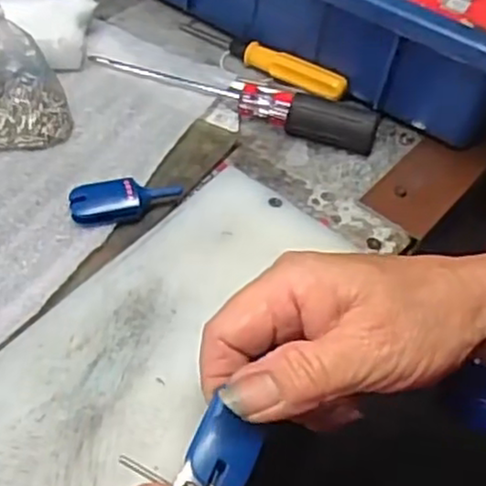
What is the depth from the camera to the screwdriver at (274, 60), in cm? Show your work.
Edges: (182, 30), (347, 90)
Actual size across the view ≈ 11.2 cm
Size in pixels = √((347 − 182)² + (90 − 30)²) = 176 px
Focal length ≈ 690 px
Distance = focal length × actual size / size in pixels = 690 × 11.2 / 176 = 43.9 cm
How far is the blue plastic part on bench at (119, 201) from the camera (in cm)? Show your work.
Edges: (68, 209), (184, 190)
Actual size across the view ≈ 6.0 cm
Size in pixels = √((184 − 68)² + (209 − 190)²) = 118 px
Distance = focal length × actual size / size in pixels = 690 × 6.0 / 118 = 35.1 cm
